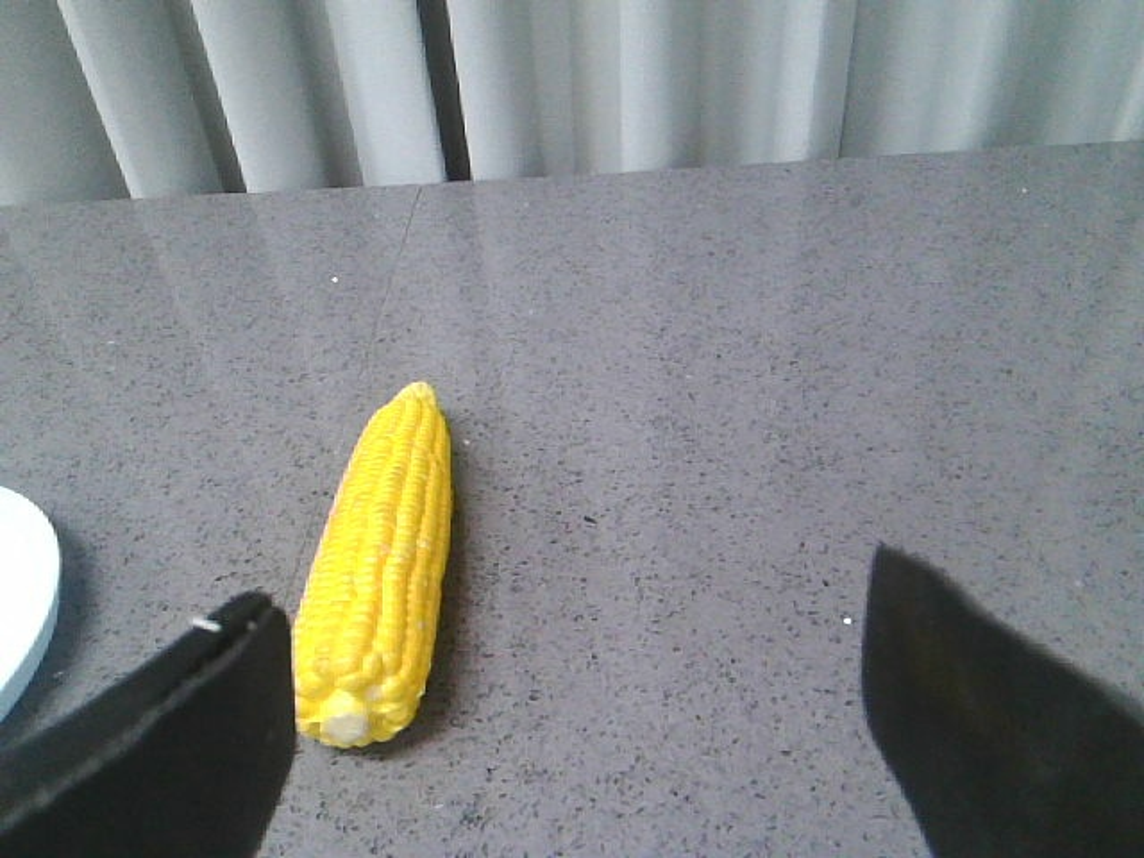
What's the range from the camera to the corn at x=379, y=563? 30.3cm
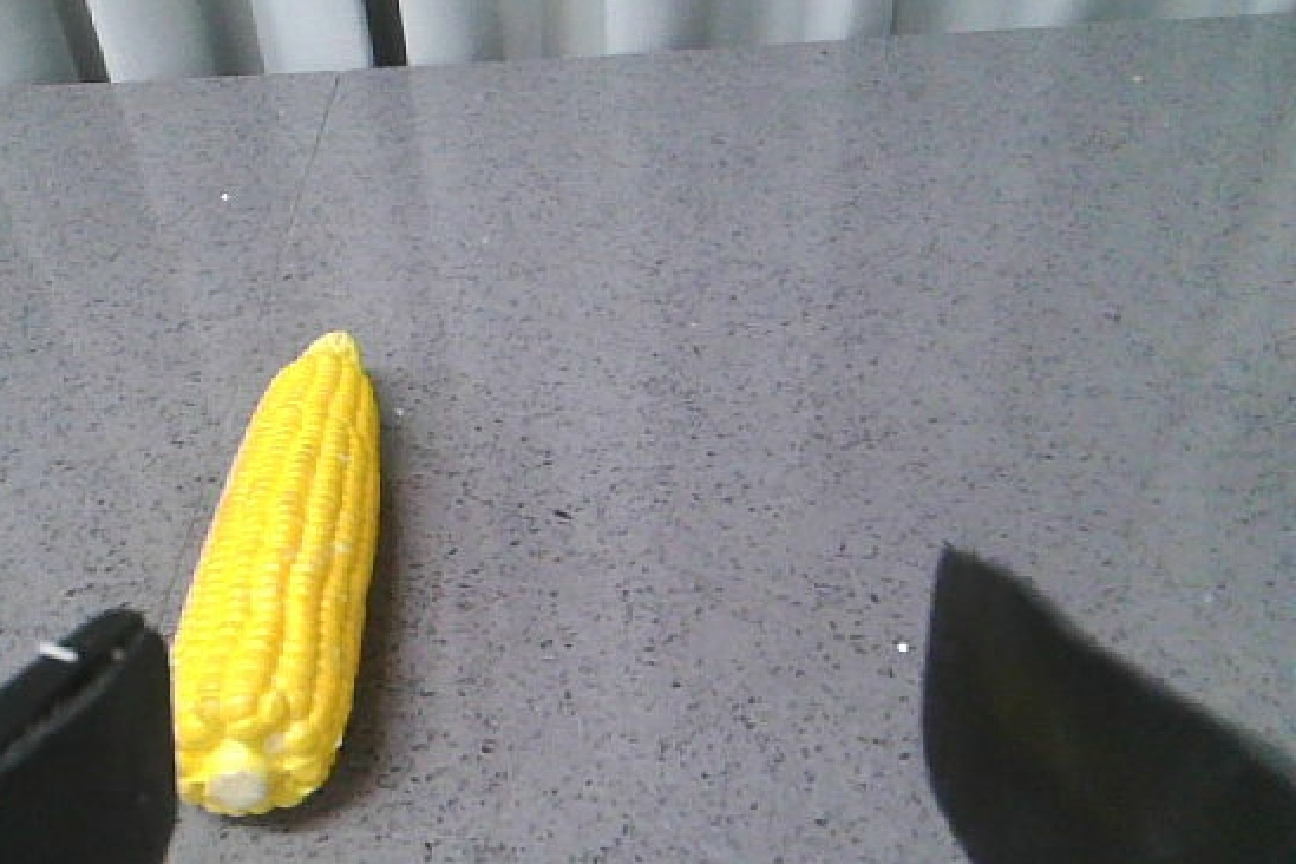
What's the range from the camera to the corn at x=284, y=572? 30.3cm
